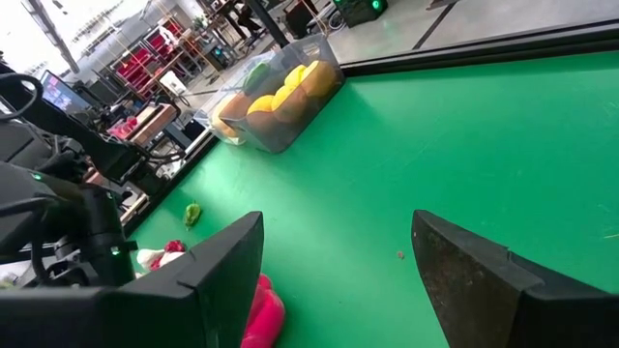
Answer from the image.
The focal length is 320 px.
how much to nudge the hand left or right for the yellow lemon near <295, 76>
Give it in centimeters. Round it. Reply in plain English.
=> Best guess: 3 cm left.
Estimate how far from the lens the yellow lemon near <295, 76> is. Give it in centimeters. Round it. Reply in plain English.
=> The depth is 51 cm.
